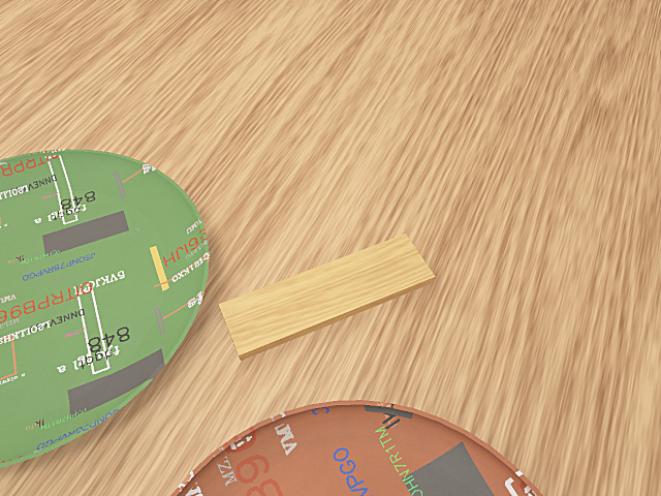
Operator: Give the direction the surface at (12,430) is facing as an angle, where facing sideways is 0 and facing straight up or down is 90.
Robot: 69°
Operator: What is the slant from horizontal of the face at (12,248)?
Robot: 0°
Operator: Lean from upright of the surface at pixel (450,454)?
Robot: 70°
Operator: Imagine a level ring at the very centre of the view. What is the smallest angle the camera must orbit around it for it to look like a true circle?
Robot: 38°
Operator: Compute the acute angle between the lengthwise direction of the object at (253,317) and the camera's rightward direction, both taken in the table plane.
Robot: 24°
